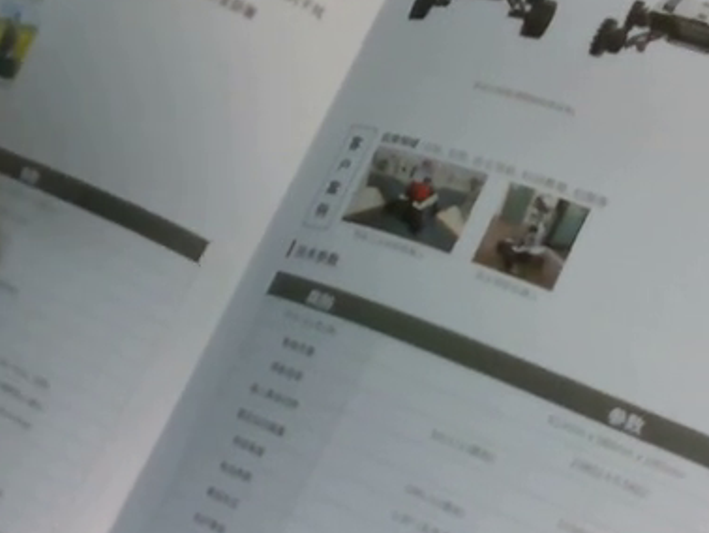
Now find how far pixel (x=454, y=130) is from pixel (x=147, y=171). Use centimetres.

9.5 cm

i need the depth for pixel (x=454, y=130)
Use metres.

0.332 m

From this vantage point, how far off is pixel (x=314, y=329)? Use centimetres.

32.2 cm

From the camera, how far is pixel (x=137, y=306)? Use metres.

0.341 m

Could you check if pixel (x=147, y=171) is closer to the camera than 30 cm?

no

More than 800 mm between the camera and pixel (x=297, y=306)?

no

